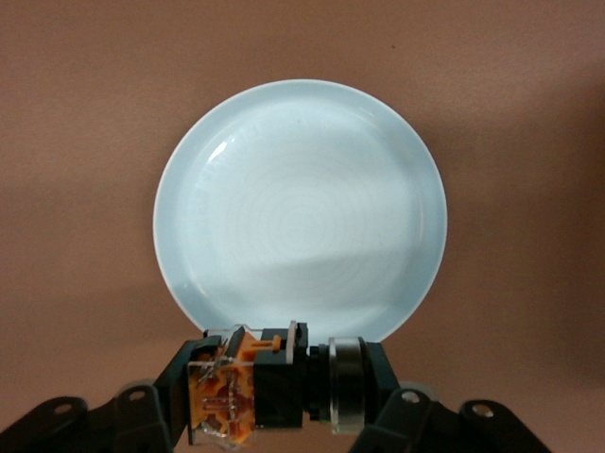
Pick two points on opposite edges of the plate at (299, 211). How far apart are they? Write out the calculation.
True span ≈ 18.2 cm
Opposite edges: (158, 191), (445, 228)
Span in the image = √((445 − 158)² + (228 − 191)²) = 289 px
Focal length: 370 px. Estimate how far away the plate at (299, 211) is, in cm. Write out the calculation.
Depth = focal length × true span / span in the image = 370 × 18.2 / 289 = 23.3 cm
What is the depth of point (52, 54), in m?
0.22
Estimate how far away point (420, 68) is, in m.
0.23
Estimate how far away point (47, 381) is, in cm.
26.5
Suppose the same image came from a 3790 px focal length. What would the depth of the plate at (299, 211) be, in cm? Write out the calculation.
Depth = focal length × true span / span in the image = 3790 × 18.2 / 289 = 238.7 cm
